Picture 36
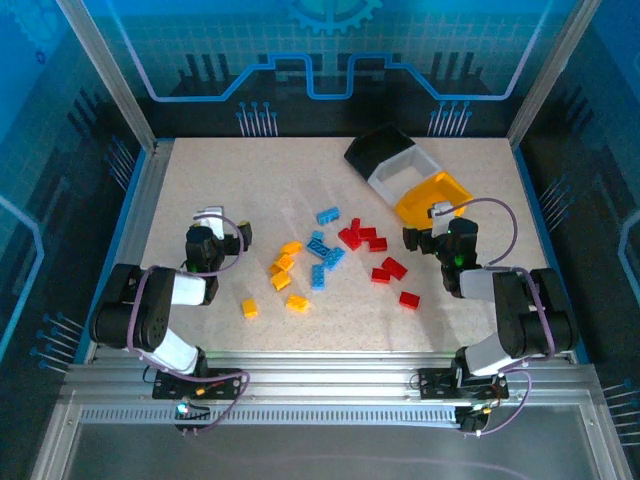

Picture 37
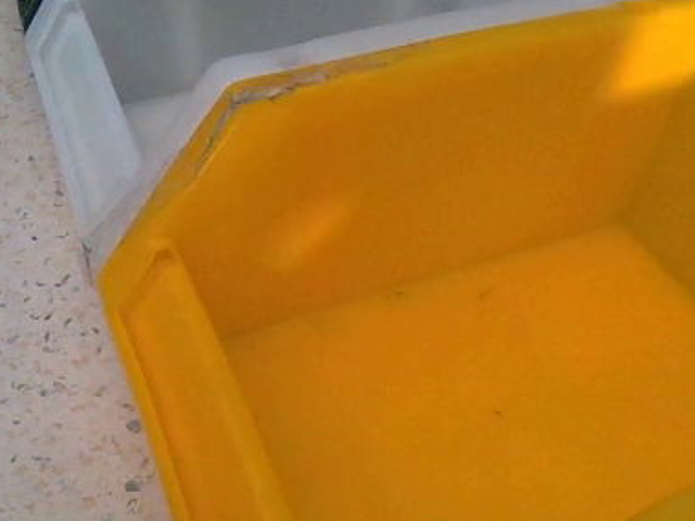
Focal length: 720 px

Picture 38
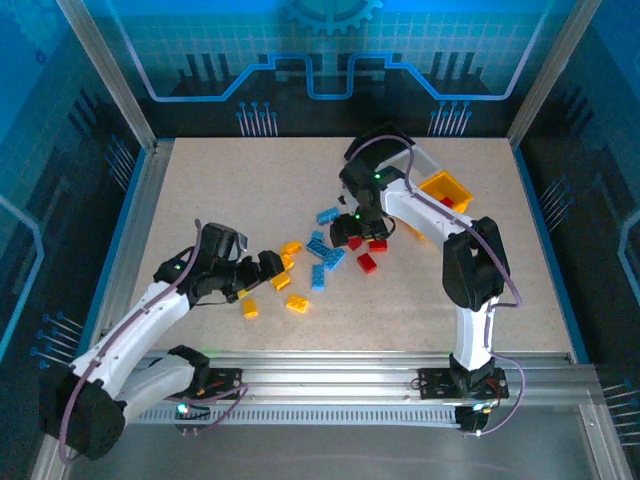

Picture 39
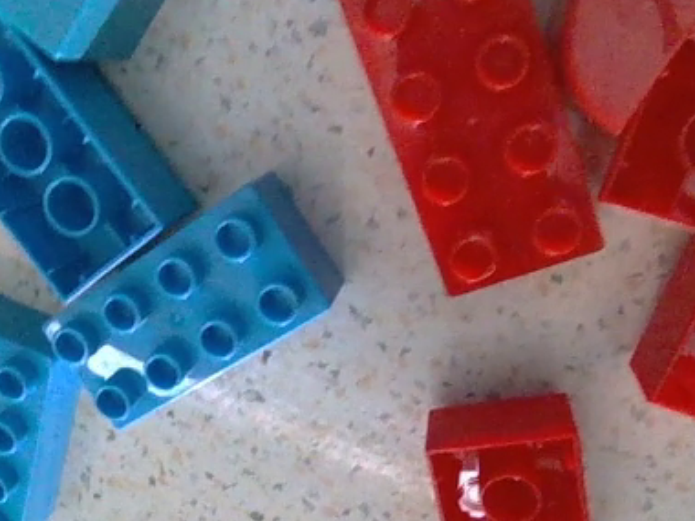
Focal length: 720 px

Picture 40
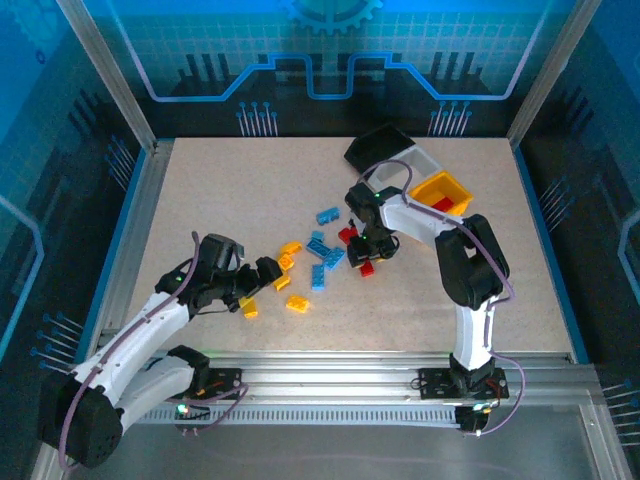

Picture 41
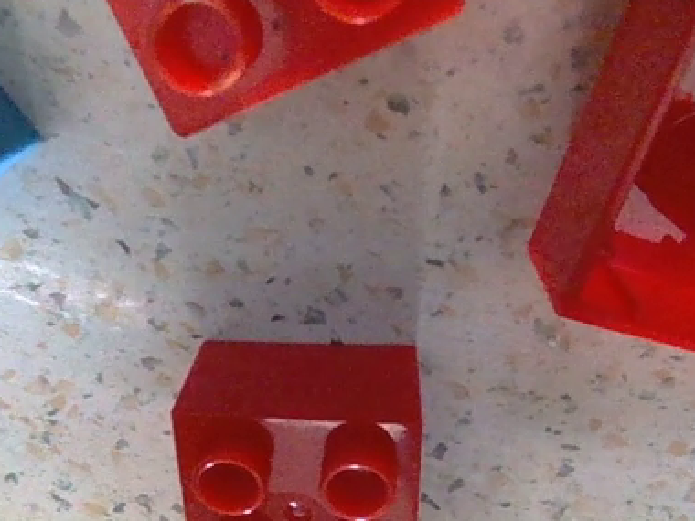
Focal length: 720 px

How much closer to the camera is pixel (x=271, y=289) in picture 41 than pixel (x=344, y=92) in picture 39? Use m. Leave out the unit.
0.057
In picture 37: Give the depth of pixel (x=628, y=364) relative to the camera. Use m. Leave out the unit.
0.209
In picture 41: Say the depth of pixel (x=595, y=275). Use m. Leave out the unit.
0.080
